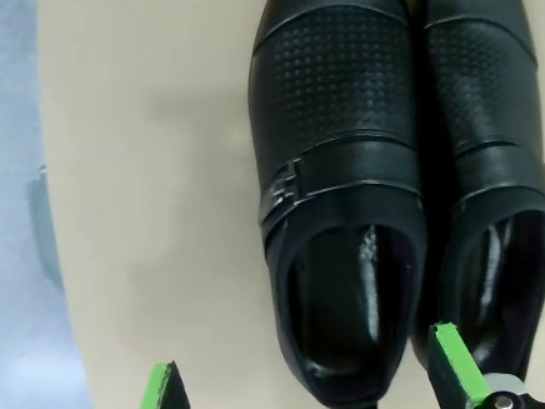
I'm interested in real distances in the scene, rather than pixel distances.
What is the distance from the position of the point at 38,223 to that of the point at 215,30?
2.309ft

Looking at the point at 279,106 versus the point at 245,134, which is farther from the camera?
the point at 245,134

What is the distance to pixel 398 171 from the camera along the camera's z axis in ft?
0.623

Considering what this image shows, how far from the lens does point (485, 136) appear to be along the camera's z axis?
0.657ft

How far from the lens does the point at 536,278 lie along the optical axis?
0.214m

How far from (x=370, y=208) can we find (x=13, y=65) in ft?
4.252

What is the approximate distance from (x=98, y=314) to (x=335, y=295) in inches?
7.28

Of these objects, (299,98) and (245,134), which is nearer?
(299,98)

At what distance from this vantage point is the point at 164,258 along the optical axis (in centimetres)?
29.0

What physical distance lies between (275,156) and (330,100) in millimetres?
39

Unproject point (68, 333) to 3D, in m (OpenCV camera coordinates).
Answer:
(-0.667, 0.418, 1.340)

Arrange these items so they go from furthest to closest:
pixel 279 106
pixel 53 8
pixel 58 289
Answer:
pixel 58 289 → pixel 53 8 → pixel 279 106

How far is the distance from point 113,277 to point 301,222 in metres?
0.160

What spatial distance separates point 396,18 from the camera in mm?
221

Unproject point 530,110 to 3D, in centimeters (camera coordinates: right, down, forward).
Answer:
(14.3, -5.2, 22.0)

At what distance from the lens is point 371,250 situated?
194 millimetres

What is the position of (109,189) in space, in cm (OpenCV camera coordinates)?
(-10.5, -1.0, 27.9)

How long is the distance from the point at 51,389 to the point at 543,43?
1.685 meters

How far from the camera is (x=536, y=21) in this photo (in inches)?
10.13

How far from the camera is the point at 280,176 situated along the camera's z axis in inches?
8.40

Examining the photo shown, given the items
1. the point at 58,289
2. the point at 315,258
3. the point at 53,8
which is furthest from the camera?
the point at 58,289

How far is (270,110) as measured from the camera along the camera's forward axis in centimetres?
23.0

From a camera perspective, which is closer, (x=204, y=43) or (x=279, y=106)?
(x=279, y=106)
